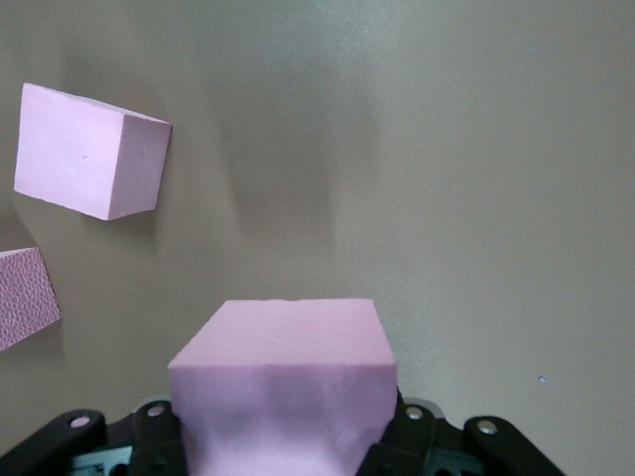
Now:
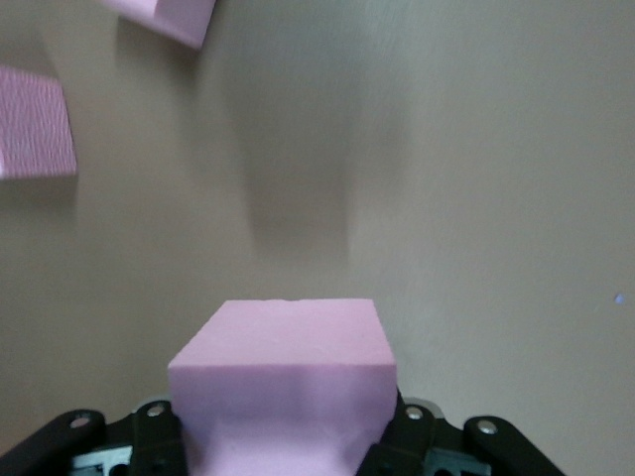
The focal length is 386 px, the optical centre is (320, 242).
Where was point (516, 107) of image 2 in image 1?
[432, 233]
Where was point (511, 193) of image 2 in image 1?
[439, 302]
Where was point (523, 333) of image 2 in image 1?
[467, 415]
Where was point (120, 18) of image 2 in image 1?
hidden
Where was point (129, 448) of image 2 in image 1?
on the gripper
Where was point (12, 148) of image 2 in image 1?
[1, 326]
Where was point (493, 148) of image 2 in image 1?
[417, 267]
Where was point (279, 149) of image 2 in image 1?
[234, 284]
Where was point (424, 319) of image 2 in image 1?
hidden
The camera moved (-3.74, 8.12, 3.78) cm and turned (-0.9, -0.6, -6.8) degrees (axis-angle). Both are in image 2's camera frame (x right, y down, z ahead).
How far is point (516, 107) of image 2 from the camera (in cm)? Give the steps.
Match in image 1: (432, 233)
Lens distortion: small
Corrected for the turn = (432, 233) rotated by (0.9, 0.6, 6.8) degrees = (437, 241)
Parallax in y = 241 − 107 = 134 px
Pixels from centre = 241 − 242 = -1 px
Depth = (focal length × move down − pixels from centre × move ahead) / parallax = (386 × 8.12 − (-1) × 3.78) / 134 = (3134.32 − (-3.78)) / 134 = 3138.1 / 134 = 23.4 cm
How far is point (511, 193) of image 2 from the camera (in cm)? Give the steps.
Match in image 1: (439, 302)
Lens distortion: small
Corrected for the turn = (439, 302) rotated by (0.9, 0.6, 6.8) degrees = (436, 310)
Parallax in y = 310 − 193 = 117 px
Pixels from centre = 310 − 242 = 68 px
Depth = (focal length × move down − pixels from centre × move ahead) / parallax = (386 × 8.12 − 68 × 3.78) / 117 = (3134.32 − 257.04) / 117 = 2877.28 / 117 = 24.6 cm
